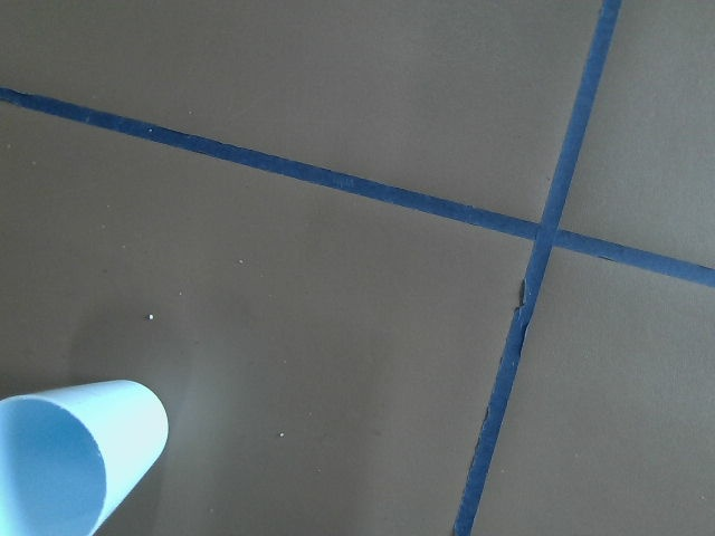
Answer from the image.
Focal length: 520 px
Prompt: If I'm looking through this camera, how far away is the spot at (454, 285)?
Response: 300 mm

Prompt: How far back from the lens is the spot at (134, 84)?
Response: 316 mm

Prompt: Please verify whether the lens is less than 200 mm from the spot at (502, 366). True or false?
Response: false

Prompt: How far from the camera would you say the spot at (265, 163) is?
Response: 309 mm

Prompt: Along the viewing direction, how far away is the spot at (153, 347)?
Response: 315 mm

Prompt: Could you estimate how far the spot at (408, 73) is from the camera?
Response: 302 mm

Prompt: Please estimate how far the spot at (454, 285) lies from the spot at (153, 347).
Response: 185 mm

